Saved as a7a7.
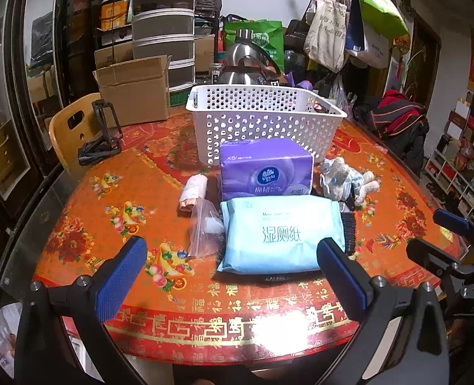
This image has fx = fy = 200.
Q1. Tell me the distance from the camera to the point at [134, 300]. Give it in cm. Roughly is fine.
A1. 19

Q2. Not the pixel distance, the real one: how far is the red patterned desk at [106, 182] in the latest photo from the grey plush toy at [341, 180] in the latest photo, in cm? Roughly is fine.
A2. 42

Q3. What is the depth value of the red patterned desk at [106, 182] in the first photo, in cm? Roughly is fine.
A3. 34

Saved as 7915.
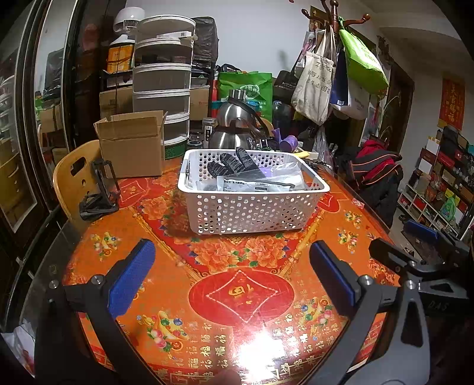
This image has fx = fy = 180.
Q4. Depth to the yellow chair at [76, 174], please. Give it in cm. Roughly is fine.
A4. 48

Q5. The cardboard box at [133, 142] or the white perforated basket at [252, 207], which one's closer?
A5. white perforated basket

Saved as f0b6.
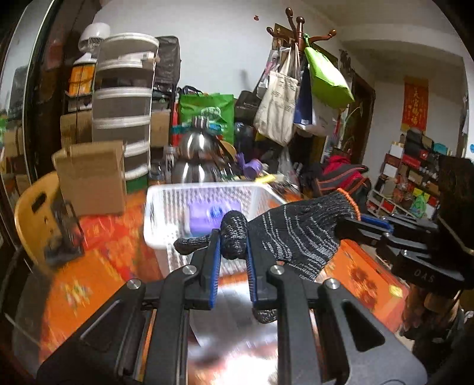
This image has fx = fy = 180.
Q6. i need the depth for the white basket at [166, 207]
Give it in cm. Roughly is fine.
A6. 44

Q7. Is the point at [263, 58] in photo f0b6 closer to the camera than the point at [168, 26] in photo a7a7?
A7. No

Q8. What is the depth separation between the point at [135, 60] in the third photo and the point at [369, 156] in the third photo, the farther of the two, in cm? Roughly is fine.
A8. 228

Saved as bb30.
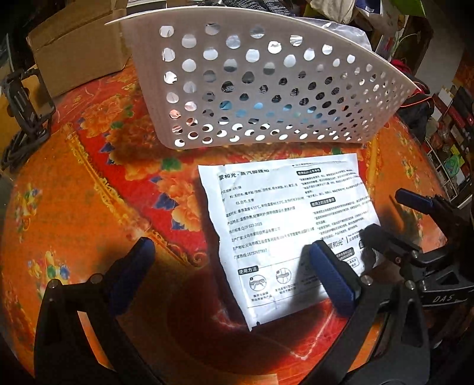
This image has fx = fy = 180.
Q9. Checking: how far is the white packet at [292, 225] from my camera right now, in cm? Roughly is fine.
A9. 12

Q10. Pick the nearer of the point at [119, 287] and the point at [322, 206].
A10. point at [119, 287]

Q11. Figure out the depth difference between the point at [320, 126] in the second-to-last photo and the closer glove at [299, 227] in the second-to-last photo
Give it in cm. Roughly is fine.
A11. 74

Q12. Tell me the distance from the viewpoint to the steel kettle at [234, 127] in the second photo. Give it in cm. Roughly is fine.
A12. 56

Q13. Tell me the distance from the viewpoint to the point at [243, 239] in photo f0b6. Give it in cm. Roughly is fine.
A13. 11

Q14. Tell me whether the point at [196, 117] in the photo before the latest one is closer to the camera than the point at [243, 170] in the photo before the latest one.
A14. Yes

